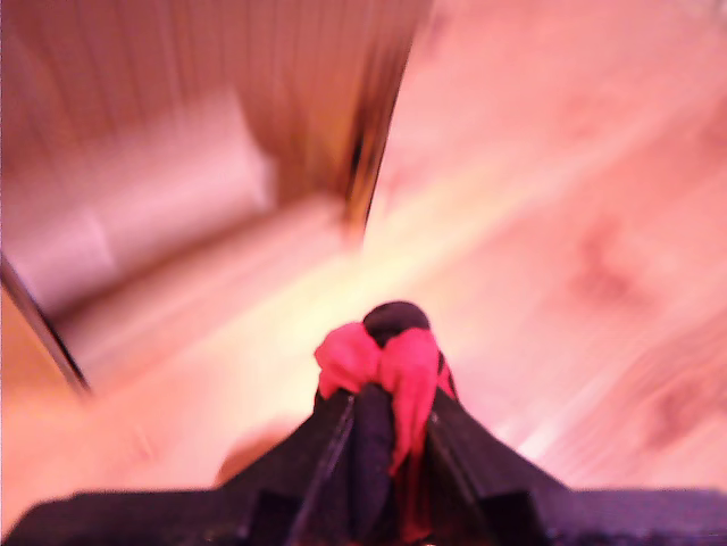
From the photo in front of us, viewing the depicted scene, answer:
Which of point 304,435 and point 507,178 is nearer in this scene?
point 304,435

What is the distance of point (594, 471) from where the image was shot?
27.8cm

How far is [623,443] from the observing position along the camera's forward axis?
0.29 metres

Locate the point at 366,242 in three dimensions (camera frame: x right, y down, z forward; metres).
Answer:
(0.000, -0.024, 0.354)

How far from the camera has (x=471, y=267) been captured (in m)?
0.35

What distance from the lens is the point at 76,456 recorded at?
0.25m

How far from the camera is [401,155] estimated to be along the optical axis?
0.42 metres

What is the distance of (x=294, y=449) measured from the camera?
89 millimetres

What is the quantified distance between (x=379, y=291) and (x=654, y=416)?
0.18 meters

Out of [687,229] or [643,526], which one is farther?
[687,229]

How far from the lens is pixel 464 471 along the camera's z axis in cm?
8.2

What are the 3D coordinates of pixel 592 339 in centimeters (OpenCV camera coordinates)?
(14.5, 4.0, 33.2)

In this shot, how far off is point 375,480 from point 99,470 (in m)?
0.20

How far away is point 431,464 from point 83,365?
21.7 cm

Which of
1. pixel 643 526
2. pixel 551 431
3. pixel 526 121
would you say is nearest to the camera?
pixel 643 526

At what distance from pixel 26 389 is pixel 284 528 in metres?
0.26

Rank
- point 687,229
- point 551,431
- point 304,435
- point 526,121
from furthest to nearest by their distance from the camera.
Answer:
point 526,121 → point 687,229 → point 551,431 → point 304,435

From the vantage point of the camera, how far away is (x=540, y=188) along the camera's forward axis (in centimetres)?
41.8

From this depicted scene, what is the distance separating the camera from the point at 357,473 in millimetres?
101

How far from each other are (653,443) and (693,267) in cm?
16.0

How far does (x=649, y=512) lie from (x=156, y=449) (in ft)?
0.81

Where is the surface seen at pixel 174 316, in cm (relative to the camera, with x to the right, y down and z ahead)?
(-10.1, 2.1, 27.1)

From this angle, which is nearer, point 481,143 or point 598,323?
point 598,323
